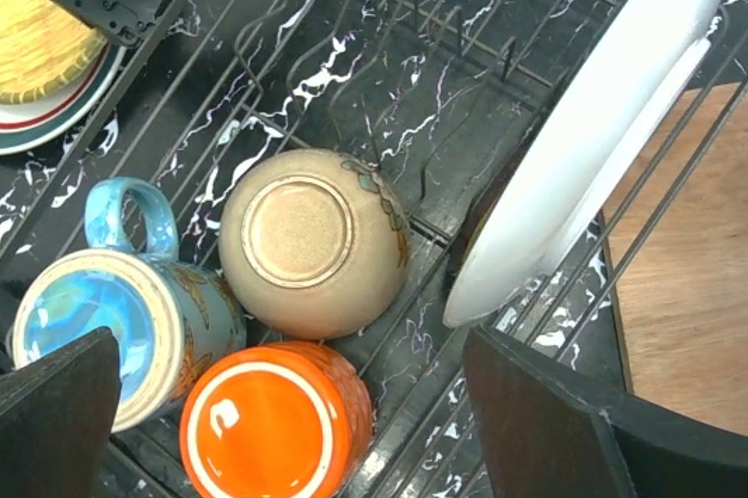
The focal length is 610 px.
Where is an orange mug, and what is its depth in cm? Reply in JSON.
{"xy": [277, 421], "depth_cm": 28.0}
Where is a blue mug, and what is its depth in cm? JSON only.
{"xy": [145, 295], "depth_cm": 26.9}
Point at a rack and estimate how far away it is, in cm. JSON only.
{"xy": [397, 70], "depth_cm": 39.9}
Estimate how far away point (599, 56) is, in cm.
17.8
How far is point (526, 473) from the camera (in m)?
0.109
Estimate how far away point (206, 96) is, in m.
0.415
